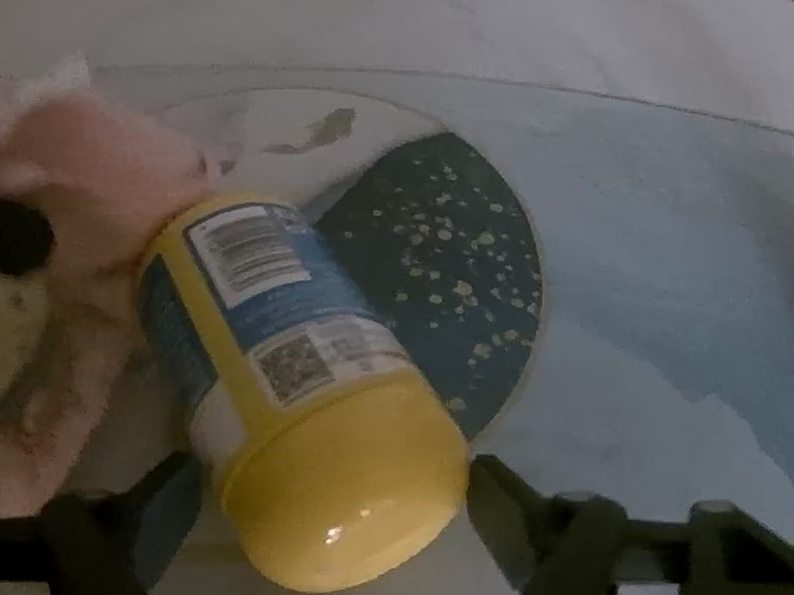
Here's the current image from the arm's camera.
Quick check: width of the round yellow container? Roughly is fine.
Approximately 2 inches
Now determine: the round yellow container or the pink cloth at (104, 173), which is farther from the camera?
The pink cloth
